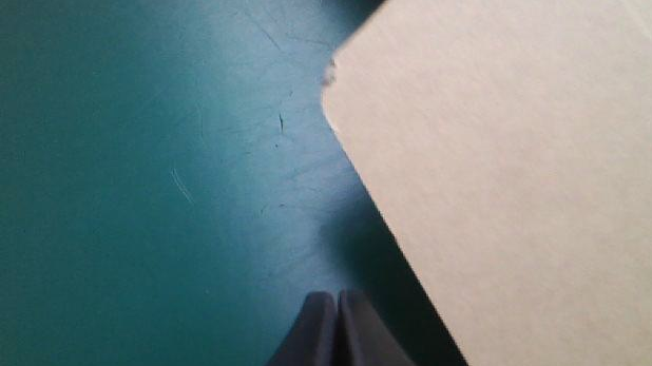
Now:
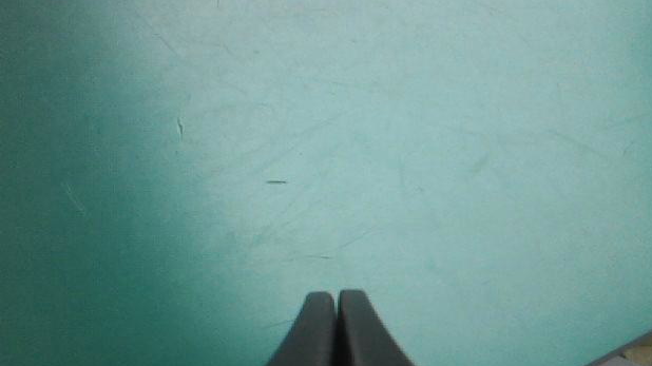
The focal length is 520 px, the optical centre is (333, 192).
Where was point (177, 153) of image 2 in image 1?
[277, 147]
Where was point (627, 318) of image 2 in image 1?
out of view
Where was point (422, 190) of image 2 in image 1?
hidden
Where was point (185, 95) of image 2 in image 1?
[286, 91]
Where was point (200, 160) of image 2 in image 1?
[299, 155]
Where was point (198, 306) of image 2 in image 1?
[292, 297]
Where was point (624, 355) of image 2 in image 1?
out of view
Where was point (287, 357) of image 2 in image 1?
on the gripper
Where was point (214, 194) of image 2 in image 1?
[311, 189]
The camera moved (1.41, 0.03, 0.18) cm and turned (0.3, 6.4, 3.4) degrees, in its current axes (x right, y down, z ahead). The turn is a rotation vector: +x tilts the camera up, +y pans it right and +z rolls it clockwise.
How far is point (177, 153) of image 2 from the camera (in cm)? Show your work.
Match in image 1: (277, 147)
Lens distortion: small
Without the rotation = (277, 147) rotated by (-0.3, -6.4, -3.4) degrees = (215, 154)
Disparity in x = 215 − 177 = 38 px
Pixels from centre = 215 − 333 = -118 px
Depth = (focal length × move right − pixels from centre × move ahead) / disparity = (520 × 1.41 − (-118) × 0.18) / 38 = (733.2 − (-21.24)) / 38 = 754.44 / 38 = 19.9 cm
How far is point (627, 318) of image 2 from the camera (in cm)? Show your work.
Match in image 1: out of view, so can't triangulate
Depth by eye ≈ 21.1 cm
